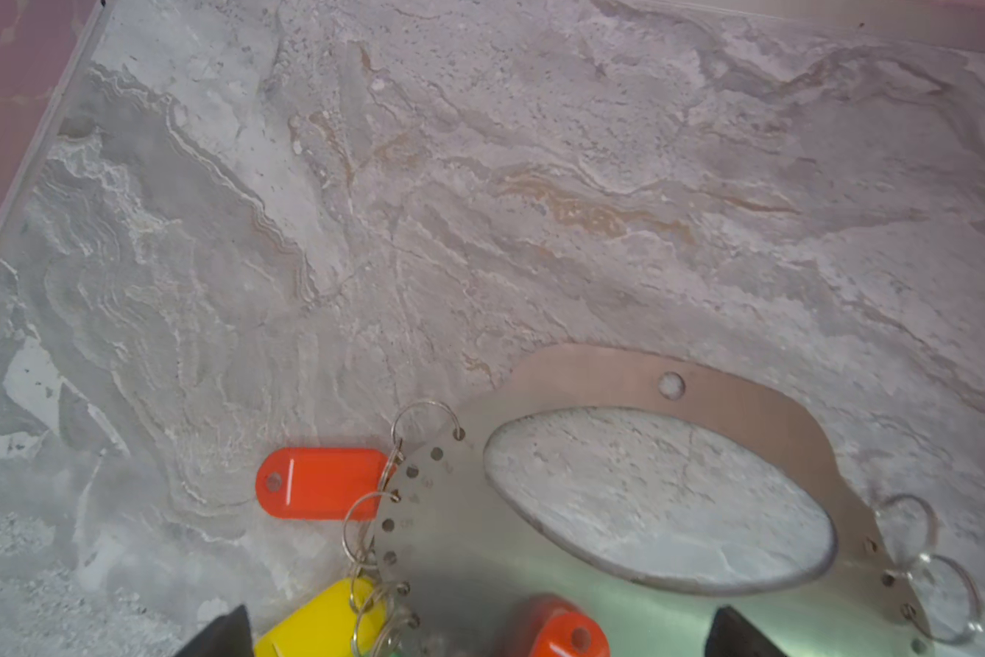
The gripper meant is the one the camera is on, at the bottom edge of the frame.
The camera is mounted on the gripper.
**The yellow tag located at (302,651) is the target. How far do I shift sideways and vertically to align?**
54 mm to the left / 64 mm down

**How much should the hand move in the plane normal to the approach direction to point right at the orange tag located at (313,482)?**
54 mm to the left / 25 mm down

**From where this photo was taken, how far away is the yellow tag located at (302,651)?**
160 mm

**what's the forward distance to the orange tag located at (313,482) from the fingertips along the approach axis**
72 mm

